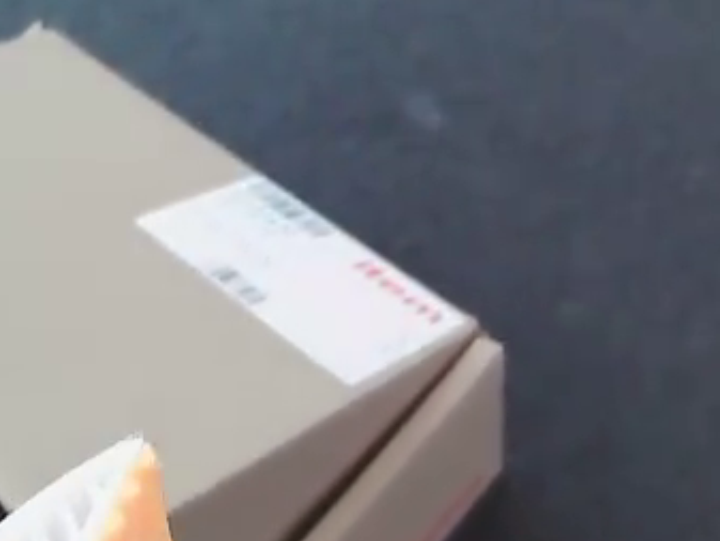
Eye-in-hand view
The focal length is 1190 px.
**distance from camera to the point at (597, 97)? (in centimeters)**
Approximately 41.0 centimeters.

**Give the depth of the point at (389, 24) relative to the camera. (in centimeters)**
Its depth is about 43.8 centimeters.

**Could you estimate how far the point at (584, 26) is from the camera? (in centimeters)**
42.8 centimeters, roughly.

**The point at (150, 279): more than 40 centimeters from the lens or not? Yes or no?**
no

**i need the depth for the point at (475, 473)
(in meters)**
Estimated at 0.318 meters.

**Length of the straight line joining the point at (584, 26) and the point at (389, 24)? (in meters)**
0.073 meters

